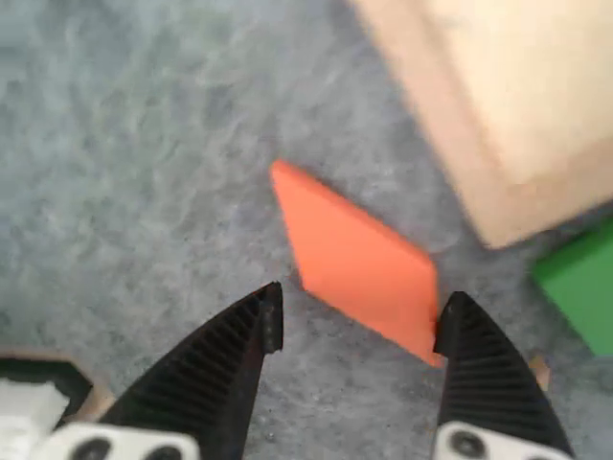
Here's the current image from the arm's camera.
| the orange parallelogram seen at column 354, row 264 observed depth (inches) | 4.3 |
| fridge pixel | Not in view. |
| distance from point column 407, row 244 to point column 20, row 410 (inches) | 4.9 |
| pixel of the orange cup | No orange cup in view. |
